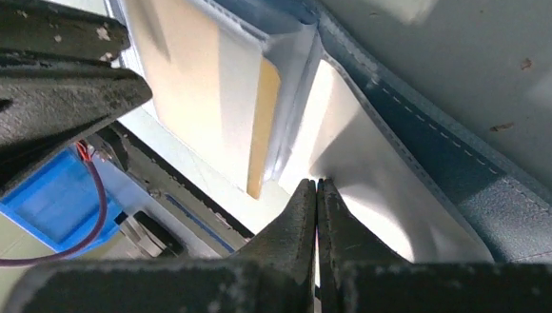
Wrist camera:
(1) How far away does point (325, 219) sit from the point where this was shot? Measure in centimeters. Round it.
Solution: 10
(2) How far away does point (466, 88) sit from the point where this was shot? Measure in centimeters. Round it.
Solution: 8
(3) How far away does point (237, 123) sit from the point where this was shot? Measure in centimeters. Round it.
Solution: 12
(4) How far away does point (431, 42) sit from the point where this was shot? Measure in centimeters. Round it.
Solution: 8
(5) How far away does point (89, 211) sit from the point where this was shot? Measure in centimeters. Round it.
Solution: 70
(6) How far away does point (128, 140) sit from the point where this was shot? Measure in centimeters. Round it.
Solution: 33
